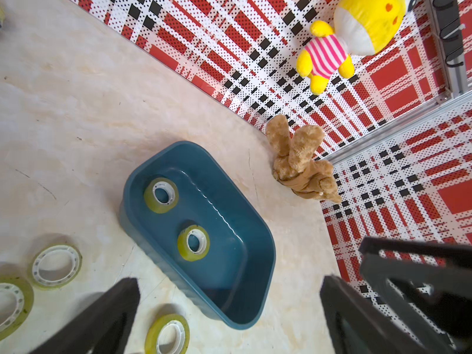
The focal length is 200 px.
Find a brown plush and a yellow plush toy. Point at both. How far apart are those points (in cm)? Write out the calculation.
Brown plush: pixel (306, 175), depth ~ 54.1 cm
Yellow plush toy: pixel (366, 21), depth ~ 34.2 cm
Gap in the image plane ~ 25.0 cm
Depth gap = 54.1 - 34.2 = 19.9 cm
Total distance = sqrt(gap in the image plane**2 + depth gap**2) = sqrt(25.0**2 + 19.9**2) = 32.0 cm
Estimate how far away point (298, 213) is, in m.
0.597
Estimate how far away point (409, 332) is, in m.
0.314
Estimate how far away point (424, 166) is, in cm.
59.8
